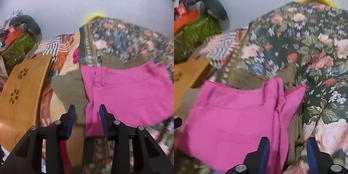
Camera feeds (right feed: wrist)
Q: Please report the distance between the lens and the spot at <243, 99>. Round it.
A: 25 cm
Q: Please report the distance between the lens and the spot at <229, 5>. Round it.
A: 125 cm
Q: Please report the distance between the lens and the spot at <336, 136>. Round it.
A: 12 cm
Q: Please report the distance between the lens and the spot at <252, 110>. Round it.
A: 22 cm
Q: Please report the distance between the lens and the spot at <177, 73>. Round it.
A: 61 cm
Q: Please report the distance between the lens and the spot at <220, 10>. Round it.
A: 123 cm
